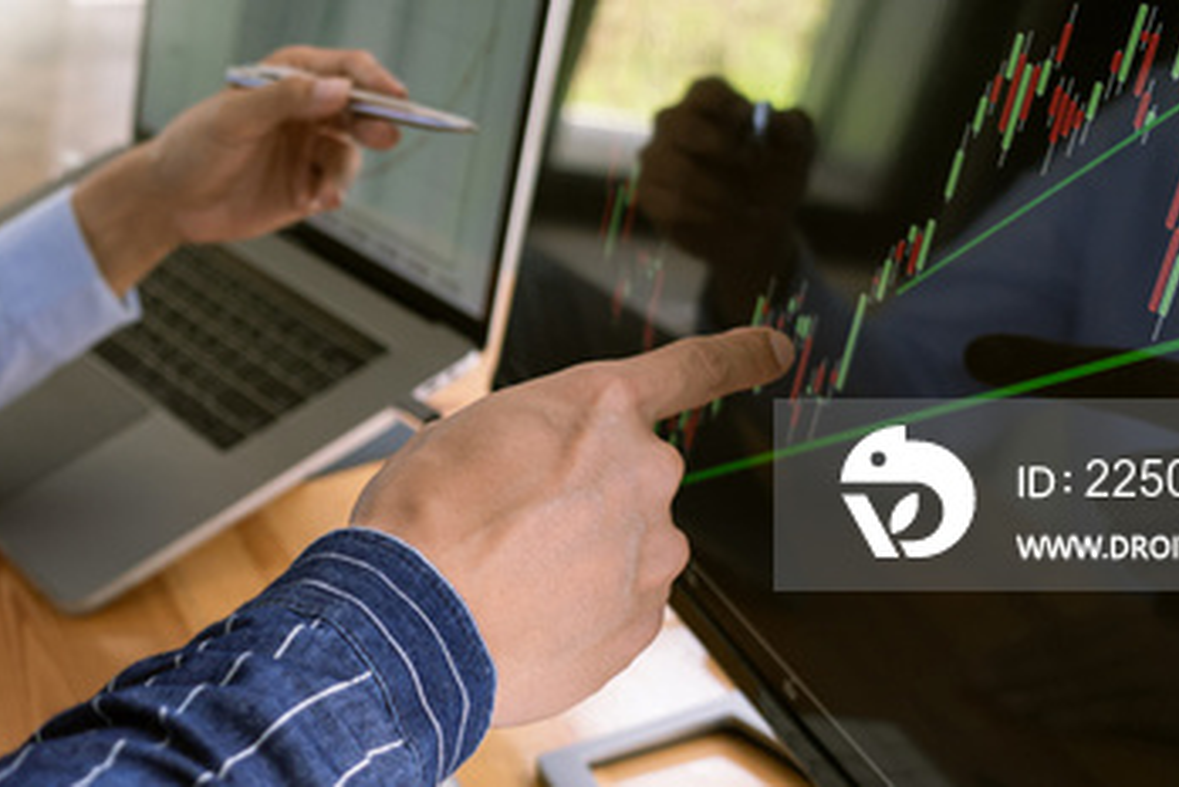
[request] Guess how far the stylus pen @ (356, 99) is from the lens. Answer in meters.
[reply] 1.231 metres
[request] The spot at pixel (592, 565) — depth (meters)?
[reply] 0.913 metres
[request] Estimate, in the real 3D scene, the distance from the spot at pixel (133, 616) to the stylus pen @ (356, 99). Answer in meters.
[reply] 0.278 metres
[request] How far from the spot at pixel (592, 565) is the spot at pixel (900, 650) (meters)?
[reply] 0.127 metres
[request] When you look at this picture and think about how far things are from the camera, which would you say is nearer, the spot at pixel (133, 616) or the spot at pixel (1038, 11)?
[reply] The spot at pixel (1038, 11)
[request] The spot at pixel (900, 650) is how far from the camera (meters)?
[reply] 0.942 metres
